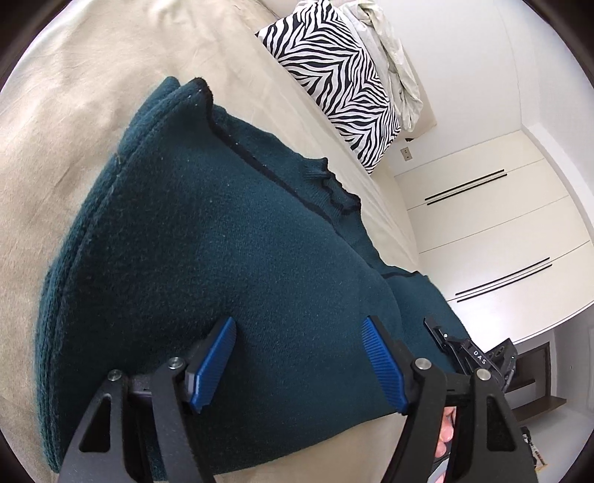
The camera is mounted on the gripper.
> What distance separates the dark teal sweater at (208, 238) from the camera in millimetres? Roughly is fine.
Approximately 121 millimeters.
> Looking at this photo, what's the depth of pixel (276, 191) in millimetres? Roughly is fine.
About 192 millimeters from the camera.
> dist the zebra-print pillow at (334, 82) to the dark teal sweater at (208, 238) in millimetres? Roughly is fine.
I'd say 620 millimeters.
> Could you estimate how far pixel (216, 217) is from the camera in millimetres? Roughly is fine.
It's about 130 millimeters away.
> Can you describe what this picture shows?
A dark teal fleece garment lies on a beige bed with black grippers at it, while a zebra-print pillow and white cabinets are visible in the background.
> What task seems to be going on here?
A garment seems to be getting folded using grippers.
